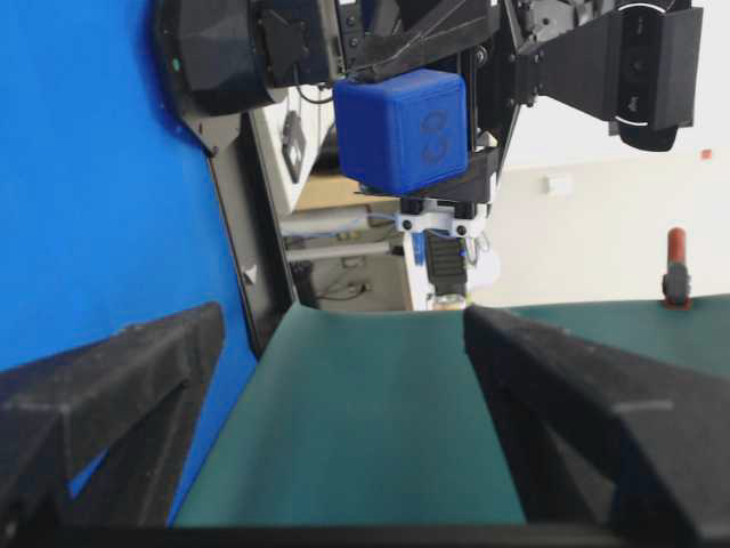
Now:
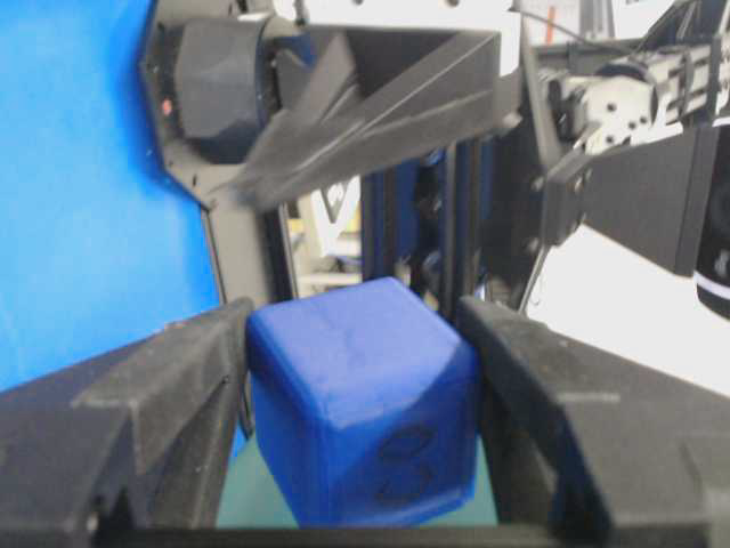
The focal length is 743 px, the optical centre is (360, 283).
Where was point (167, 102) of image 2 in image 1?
[175, 60]
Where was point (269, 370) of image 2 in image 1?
moved
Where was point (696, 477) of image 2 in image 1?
on the gripper
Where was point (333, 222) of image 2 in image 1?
[295, 182]
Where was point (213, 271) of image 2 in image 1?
[218, 210]
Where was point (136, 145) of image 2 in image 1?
[153, 97]
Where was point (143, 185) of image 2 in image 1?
[161, 132]
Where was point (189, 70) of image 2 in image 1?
[191, 31]
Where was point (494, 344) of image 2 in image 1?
on the gripper
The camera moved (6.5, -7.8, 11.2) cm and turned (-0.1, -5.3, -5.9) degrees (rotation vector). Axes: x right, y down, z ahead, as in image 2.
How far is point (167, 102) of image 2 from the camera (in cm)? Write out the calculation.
In image 1: (175, 60)
Lens distortion: small
Without the rotation = (175, 60) rotated by (0.1, 5.3, 5.9) degrees = (270, 48)
Shift in x = 270 − 167 = 103 px
Pixels from centre = 270 − 360 = -90 px
Depth = (focal length × move right − pixels from centre × move ahead) / shift = (743 × 6.5 − (-90) × 11.2) / 103 = (4829.5 − (-1008)) / 103 = 5837.5 / 103 = 56.7 cm
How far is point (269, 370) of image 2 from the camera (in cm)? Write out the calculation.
In image 1: it moved, so can't triangulate
Depth by eye ≈ 14.2 cm
